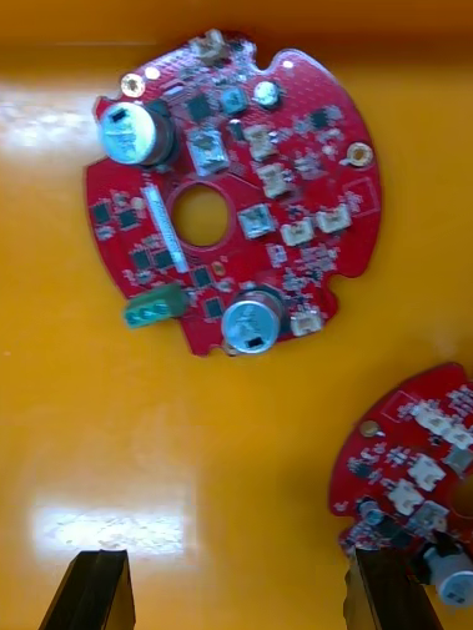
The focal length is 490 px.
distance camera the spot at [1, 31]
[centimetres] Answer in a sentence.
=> Along the camera's viewing axis, the spot at [1, 31] is 14.4 cm out.
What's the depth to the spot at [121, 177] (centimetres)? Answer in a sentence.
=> The camera is separated from the spot at [121, 177] by 15.4 cm.
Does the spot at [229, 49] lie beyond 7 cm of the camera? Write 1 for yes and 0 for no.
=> 1
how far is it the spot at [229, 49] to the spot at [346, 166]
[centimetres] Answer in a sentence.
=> The real-world distance between the spot at [229, 49] and the spot at [346, 166] is approximately 4.6 cm.
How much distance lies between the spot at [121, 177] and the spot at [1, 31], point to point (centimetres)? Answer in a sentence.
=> A straight line from the spot at [121, 177] to the spot at [1, 31] would be 5.2 cm long.
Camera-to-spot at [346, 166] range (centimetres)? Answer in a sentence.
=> The depth of the spot at [346, 166] is 13.9 cm.
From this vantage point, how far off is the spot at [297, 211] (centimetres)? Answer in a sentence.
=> The distance from the camera to the spot at [297, 211] is 14.4 cm.
